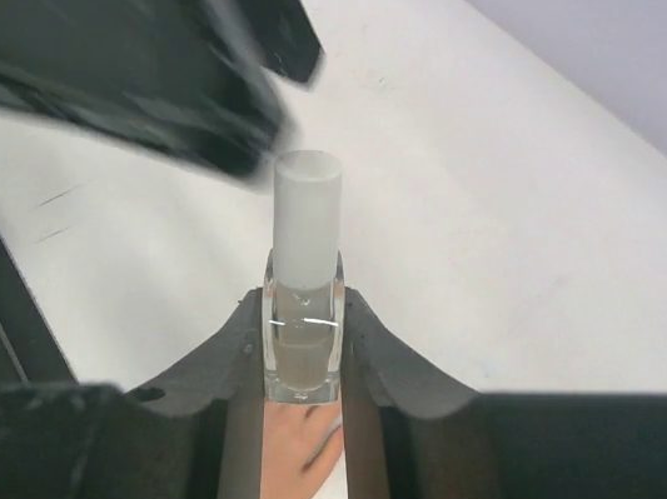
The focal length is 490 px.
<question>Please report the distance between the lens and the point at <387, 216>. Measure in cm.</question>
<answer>53.5 centimetres from the camera.</answer>
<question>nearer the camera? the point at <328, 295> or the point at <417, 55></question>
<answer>The point at <328, 295> is nearer.</answer>
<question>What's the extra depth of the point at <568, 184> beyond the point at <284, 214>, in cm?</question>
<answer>Around 48.0 centimetres deeper.</answer>
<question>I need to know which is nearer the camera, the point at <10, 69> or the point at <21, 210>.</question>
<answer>Going with the point at <10, 69>.</answer>
